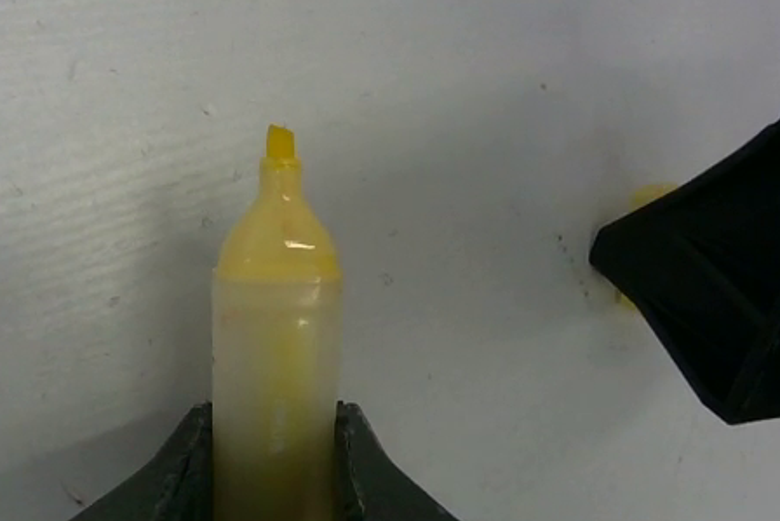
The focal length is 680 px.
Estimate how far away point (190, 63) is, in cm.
14.8
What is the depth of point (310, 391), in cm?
12.6
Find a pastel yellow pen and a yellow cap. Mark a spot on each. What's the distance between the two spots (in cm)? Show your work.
Pastel yellow pen: at (277, 277), depth ~ 12.2 cm
Yellow cap: at (277, 243), depth ~ 12.3 cm
Gap across the image ~ 0.6 cm
Depth gap = 12.3 - 12.2 = 0.1 cm
Total distance = sqrt(gap across the image**2 + depth gap**2) = sqrt(0.6**2 + 0.1**2) = 0.6 cm
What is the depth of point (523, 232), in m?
0.198
